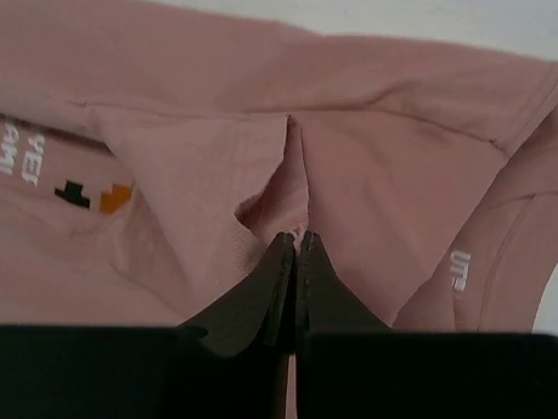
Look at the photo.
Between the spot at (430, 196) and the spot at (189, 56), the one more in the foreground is the spot at (430, 196).
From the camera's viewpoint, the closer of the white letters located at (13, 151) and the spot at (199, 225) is the spot at (199, 225).
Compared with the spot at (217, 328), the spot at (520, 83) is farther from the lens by 15 centimeters.
